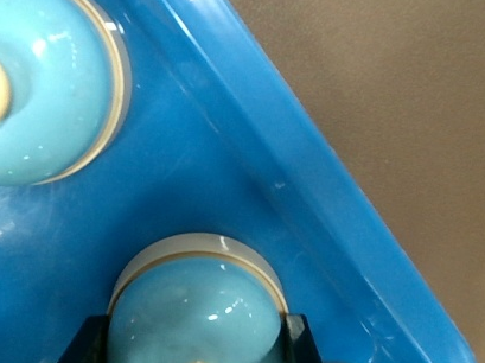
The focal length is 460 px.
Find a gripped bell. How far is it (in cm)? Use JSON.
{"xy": [193, 345], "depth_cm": 12.8}
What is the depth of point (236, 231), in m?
0.161
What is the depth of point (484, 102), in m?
0.157
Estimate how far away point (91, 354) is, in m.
0.134
